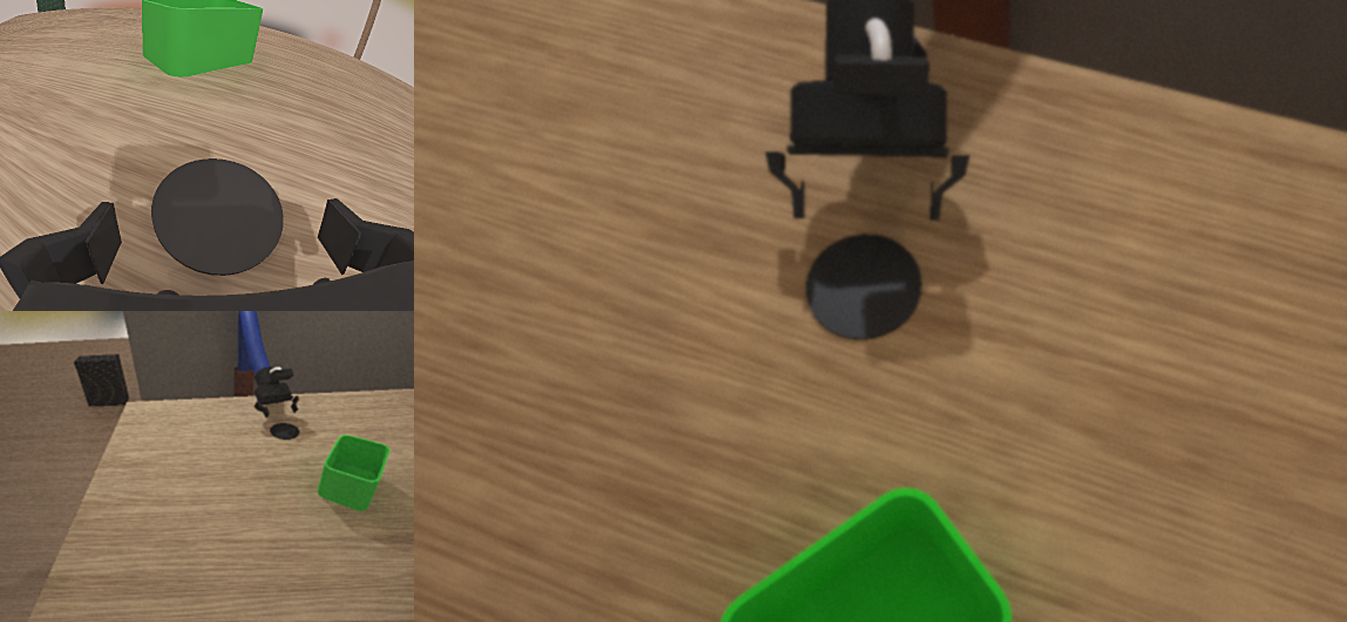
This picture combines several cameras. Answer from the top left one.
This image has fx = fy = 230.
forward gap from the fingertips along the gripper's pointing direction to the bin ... 8 inches
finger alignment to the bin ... left by 1 inch / up by 5 inches
